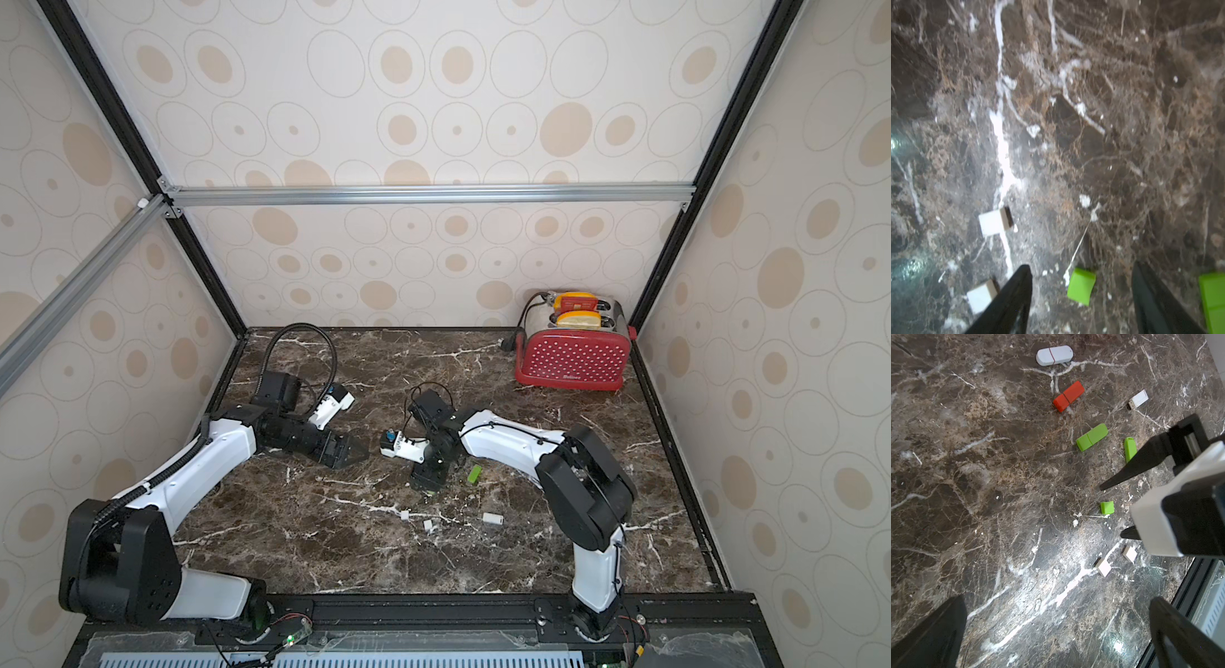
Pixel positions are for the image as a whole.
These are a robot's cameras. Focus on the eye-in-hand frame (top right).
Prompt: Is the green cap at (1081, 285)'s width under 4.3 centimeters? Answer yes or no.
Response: Yes

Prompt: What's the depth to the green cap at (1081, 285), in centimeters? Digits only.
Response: 13.4

